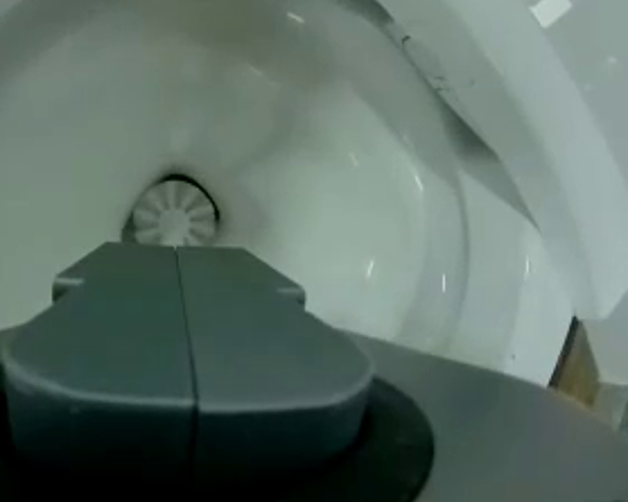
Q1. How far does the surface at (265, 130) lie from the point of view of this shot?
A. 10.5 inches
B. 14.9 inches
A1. A. 10.5 inches

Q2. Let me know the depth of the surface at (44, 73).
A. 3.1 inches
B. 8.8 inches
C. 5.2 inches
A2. C. 5.2 inches

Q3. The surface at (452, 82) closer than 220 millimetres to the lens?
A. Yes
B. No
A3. A. Yes

